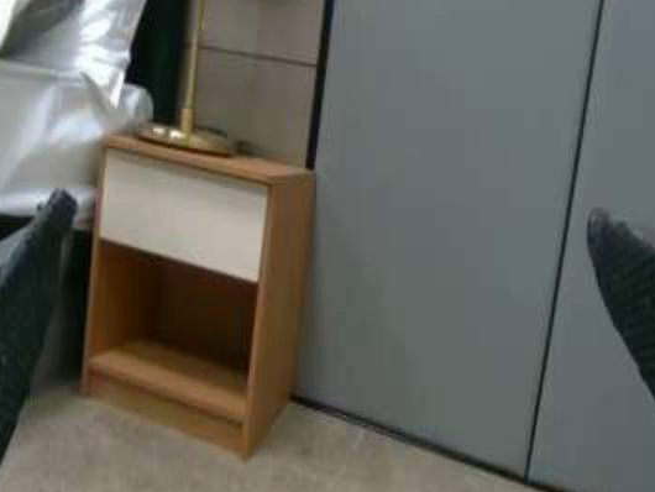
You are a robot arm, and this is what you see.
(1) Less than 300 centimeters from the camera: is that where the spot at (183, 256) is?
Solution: yes
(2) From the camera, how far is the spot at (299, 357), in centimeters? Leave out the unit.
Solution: 140.4
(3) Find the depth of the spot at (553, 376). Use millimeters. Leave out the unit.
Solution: 1263
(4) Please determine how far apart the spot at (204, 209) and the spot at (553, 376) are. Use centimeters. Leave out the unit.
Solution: 74.3
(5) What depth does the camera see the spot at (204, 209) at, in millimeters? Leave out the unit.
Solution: 1112
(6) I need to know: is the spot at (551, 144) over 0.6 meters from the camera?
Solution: yes
